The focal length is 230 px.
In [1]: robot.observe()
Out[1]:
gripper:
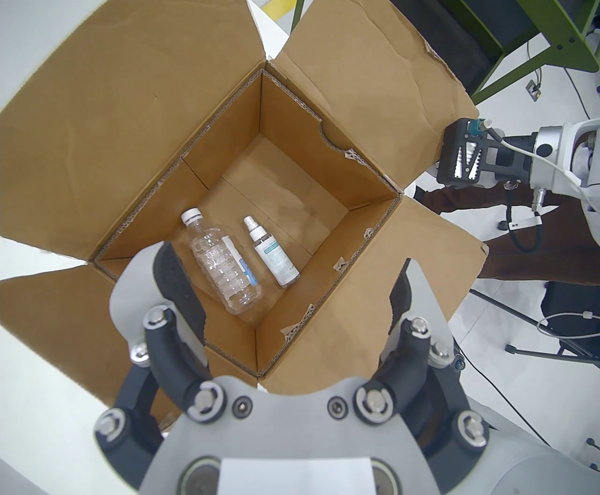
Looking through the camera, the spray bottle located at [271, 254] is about 39 cm away.
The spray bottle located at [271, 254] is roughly 4 cm across.
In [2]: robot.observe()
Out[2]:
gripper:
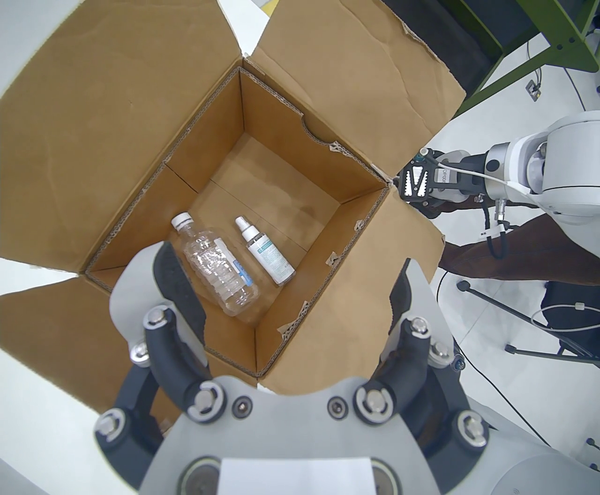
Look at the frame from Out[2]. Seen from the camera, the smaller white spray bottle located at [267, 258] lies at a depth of 39 cm.
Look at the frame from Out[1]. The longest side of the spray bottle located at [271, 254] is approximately 14 cm.
